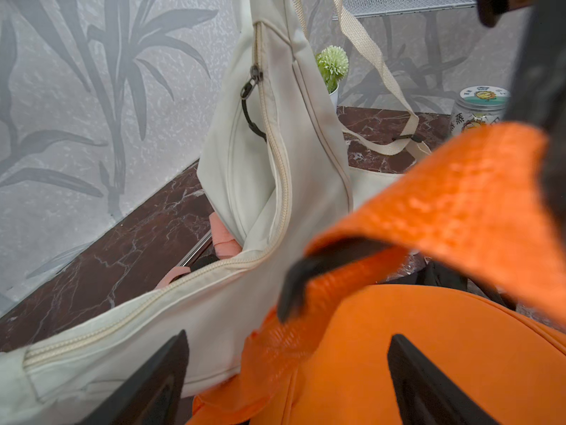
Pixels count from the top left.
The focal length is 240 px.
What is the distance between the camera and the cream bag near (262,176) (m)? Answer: About 0.195 m.
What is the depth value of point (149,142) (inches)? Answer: Close to 21.2 in.
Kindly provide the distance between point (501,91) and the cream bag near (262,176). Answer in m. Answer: They're about 0.484 m apart.
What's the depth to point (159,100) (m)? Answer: Maybe 0.536 m.
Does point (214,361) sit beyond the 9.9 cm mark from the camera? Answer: yes
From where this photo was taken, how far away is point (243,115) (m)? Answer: I'd say 0.179 m.
